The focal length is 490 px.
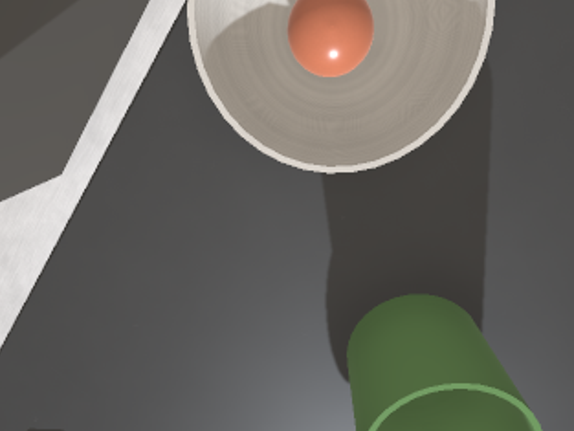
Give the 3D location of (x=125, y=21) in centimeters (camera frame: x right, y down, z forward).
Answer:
(-32.6, -38.6, 104.3)

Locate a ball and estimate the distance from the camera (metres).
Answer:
[331, 28], 0.217 metres

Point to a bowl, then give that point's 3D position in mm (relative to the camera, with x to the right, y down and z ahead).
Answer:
(406,61), at (59, -75, 253)

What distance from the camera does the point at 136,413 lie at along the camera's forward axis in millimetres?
331

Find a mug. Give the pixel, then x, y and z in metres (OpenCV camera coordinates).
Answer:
(411, 365), at (0.060, 0.073, 0.230)

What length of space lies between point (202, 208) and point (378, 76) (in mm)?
120

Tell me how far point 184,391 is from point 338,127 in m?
0.20

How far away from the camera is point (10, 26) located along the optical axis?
68.4 centimetres

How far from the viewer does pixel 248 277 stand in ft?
0.98

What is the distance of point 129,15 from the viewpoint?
41.11 inches

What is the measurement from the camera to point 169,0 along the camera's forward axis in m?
1.10

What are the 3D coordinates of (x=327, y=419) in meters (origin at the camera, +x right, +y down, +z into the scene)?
(0.028, 0.141, 0.326)

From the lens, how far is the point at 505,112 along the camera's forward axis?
266mm

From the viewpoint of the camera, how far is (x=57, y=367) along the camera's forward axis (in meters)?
0.32

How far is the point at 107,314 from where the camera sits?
0.31 m
